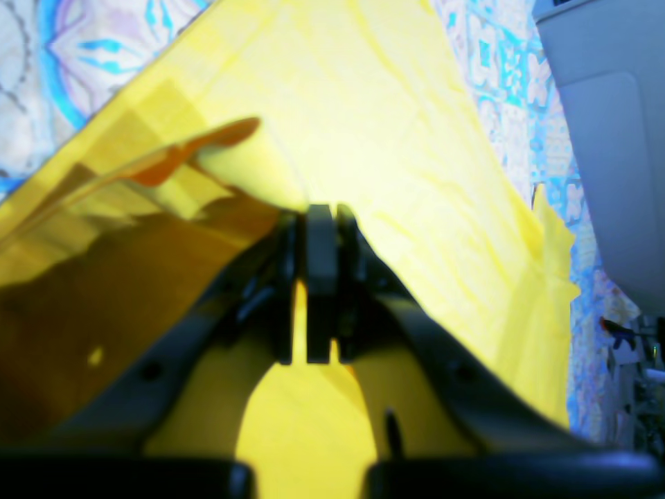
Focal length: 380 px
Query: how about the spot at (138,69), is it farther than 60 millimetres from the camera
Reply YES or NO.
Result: YES
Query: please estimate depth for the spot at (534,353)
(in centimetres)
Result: Approx. 48.3 centimetres
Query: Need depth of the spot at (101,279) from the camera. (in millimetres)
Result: Approx. 128 millimetres
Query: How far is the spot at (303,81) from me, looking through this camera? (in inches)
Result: Approx. 8.4 inches
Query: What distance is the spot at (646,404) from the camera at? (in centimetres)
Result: Approx. 127.0 centimetres
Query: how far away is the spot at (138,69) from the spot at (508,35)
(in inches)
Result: Approx. 18.1 inches
